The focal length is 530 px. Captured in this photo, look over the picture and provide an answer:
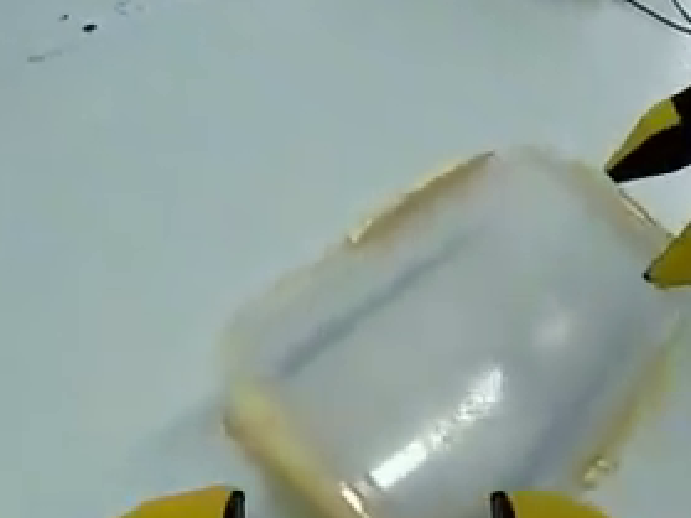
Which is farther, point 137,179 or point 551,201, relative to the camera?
point 551,201

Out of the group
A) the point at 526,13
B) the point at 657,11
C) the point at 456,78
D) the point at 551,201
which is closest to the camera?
the point at 551,201

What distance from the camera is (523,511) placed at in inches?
3.75

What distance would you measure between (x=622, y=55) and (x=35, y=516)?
0.593 m

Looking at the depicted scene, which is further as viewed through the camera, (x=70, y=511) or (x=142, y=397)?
(x=142, y=397)

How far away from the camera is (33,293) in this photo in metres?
0.210

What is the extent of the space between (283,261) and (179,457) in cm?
10.2

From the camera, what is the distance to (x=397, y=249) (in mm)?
255

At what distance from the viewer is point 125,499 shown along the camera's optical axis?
169mm

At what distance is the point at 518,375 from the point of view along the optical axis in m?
0.226

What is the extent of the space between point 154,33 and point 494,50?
0.271 meters

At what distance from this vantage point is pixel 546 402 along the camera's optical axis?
21.9 centimetres

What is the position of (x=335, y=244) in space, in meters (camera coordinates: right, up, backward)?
(-0.005, 0.007, -0.255)

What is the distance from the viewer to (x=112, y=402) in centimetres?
19.0

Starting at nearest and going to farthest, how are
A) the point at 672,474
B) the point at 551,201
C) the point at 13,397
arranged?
the point at 13,397, the point at 672,474, the point at 551,201

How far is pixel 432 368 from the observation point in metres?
0.221

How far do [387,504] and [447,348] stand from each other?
0.248ft

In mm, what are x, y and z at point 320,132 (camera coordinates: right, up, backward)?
(-15, 74, -301)

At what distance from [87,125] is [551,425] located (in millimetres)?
295

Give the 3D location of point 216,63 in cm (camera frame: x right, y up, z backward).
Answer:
(-8.8, 13.1, -32.9)

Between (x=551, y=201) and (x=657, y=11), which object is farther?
(x=657, y=11)

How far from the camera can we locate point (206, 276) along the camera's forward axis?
0.232 m

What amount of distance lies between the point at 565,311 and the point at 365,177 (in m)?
0.129
